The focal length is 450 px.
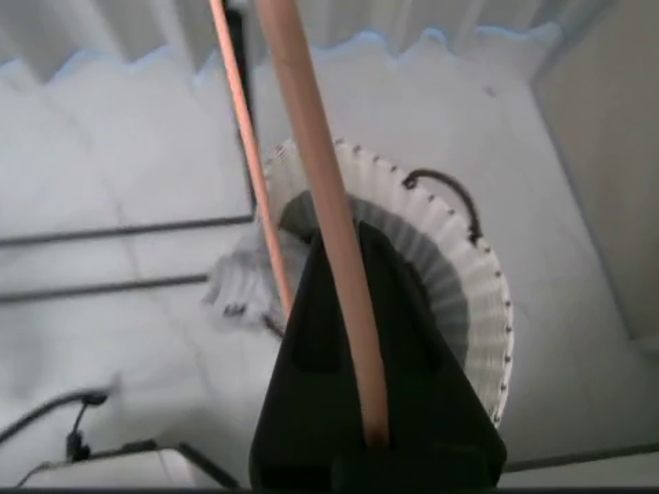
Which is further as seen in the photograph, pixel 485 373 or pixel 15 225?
pixel 15 225

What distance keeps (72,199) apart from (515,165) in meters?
1.206

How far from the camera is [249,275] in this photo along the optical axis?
22.04 inches

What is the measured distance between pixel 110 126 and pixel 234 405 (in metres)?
0.809

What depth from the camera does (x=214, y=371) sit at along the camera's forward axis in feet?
3.383

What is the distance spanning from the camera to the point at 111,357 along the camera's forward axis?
1014mm

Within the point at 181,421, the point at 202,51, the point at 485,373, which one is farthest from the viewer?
the point at 202,51

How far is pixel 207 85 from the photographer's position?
49.02 inches

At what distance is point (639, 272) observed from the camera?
3.603ft

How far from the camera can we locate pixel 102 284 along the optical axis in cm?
105.8

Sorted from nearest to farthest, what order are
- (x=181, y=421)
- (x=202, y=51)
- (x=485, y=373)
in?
(x=485, y=373) < (x=181, y=421) < (x=202, y=51)

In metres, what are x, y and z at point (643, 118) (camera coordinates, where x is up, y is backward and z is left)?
(0.298, -1.046, -0.726)

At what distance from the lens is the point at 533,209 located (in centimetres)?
123.5

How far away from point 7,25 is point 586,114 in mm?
1482

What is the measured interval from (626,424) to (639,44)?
897 millimetres

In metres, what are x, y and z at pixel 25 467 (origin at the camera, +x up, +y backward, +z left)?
(-0.478, -0.918, 0.659)

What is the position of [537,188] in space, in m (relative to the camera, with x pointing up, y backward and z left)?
(0.163, -1.256, -0.578)

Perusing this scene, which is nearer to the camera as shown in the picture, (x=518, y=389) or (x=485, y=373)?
(x=485, y=373)

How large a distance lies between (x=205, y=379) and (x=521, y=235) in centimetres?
89.2

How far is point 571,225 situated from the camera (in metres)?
1.229

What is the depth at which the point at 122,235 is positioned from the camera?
1.096 meters

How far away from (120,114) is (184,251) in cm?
44.3

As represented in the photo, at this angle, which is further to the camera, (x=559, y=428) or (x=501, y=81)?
(x=501, y=81)
